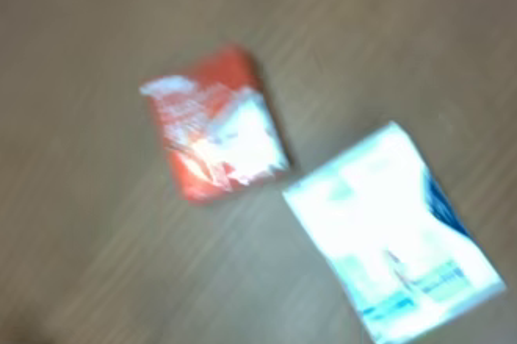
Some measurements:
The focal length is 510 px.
Side to side, the width of the red packet is about seven centimetres.
Measured from the camera, the red packet is thirty-three centimetres away.
